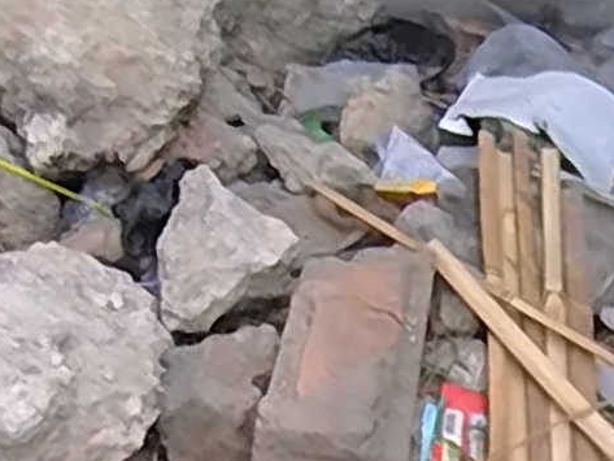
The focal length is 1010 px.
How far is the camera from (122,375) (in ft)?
3.302

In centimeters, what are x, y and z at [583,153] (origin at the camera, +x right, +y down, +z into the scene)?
(38.9, -10.8, 143.4)

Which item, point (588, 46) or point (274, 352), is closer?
point (274, 352)

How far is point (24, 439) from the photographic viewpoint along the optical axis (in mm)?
861

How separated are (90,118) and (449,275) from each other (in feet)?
1.547

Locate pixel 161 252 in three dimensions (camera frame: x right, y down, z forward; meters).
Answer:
(-0.168, 0.025, 1.162)

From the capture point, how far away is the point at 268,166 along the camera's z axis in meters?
1.394

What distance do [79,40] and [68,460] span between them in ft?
1.810

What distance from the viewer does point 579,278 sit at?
122.2 cm

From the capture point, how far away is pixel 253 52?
1623 millimetres

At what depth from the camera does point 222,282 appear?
3.657 feet

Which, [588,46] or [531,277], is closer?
[531,277]

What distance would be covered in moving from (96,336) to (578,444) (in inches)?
20.16

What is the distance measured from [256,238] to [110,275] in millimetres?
169

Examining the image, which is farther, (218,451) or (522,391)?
(522,391)

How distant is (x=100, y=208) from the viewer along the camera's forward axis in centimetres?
128.1

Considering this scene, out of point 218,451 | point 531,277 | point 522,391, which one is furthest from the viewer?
point 531,277

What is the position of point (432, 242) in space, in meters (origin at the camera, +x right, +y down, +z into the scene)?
(0.150, 0.014, 1.210)

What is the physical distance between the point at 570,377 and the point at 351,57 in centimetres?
68.6

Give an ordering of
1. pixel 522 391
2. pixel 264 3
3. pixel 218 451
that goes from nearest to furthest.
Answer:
pixel 218 451, pixel 522 391, pixel 264 3

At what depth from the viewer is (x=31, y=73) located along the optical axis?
1.255 meters

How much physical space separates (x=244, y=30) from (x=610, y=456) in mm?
883

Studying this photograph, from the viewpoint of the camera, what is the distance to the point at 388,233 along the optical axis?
49.38 inches
